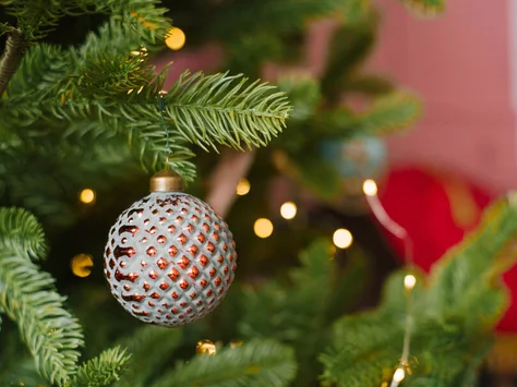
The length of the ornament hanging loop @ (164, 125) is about 4.4 cm.
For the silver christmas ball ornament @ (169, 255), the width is 7.4 cm.
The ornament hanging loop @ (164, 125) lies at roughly 62.0 cm from the camera.
